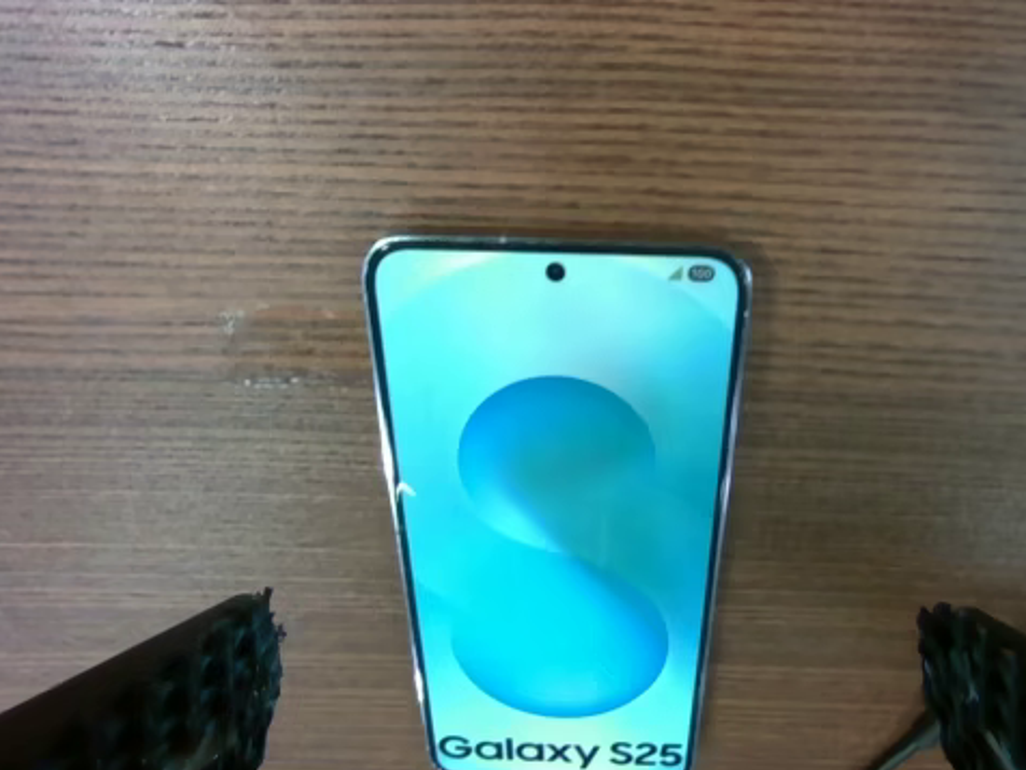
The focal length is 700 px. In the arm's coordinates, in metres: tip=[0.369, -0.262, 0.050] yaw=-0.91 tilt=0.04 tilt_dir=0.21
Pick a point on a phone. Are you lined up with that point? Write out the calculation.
Phone: pixel (559, 346)
Where the gripper would land: (606, 453)
Offset right in the image ≈ -0.009 m
Offset up in the image ≈ 0.023 m
Image right, in the arm's axes = (cos(yaw), sin(yaw)) = (cos(-0.91), sin(-0.91)) = (0.614, -0.790)
Image up, in the arm's axes = (-sin(yaw), cos(yaw)) = (0.790, 0.614)
Move = offset right × image right + offset up × image up = -0.009 × (0.614, -0.790) + 0.023 × (0.790, 0.614) = (0.013, 0.021) m
Target = tip + move = (0.369, -0.262) + (0.013, 0.021) = (0.382, -0.241) m
Distance to move = √(0.013² + 0.021²) = 0.025 m
Lined up (within 0.02 m)? 0.025 ≥ 0.02, so no
